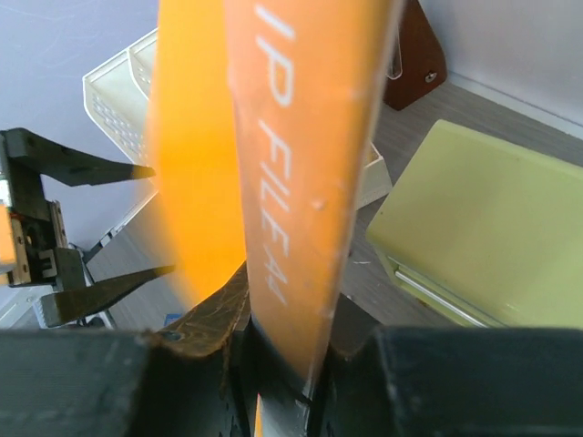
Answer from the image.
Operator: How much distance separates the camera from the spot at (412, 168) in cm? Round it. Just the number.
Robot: 40
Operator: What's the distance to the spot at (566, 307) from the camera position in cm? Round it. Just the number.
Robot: 31
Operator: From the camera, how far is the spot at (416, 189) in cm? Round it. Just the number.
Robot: 39
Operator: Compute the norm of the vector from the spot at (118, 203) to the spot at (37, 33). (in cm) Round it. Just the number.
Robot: 36
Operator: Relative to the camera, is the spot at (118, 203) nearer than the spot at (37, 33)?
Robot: no
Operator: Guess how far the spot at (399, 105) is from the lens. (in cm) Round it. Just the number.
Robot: 67
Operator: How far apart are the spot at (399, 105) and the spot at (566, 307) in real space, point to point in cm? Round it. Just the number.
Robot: 45
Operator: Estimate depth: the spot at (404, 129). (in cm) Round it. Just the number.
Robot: 66
